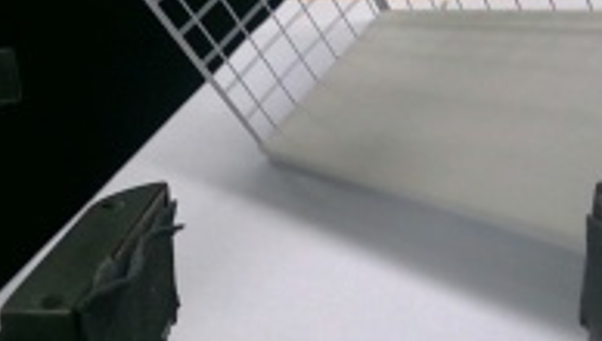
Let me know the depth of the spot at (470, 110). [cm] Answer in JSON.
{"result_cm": 39.2}
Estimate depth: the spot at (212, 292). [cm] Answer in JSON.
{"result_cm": 42.7}
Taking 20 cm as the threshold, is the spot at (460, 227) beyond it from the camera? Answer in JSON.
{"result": true}
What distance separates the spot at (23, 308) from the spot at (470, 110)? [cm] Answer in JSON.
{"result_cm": 34.9}
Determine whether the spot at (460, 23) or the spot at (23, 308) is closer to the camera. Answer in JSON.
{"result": "spot at (23, 308)"}
